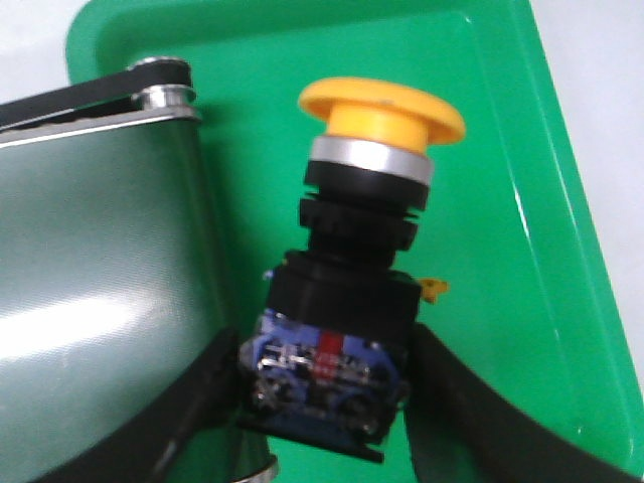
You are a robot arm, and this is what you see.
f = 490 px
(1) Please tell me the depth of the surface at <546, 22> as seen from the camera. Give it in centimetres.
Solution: 32.9
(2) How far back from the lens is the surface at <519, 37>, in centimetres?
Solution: 29.5
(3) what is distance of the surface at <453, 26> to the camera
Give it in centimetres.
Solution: 32.0
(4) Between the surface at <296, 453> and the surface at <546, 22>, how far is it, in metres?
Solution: 0.309
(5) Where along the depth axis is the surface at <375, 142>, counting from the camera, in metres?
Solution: 0.095
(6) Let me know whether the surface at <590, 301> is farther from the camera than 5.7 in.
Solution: Yep.
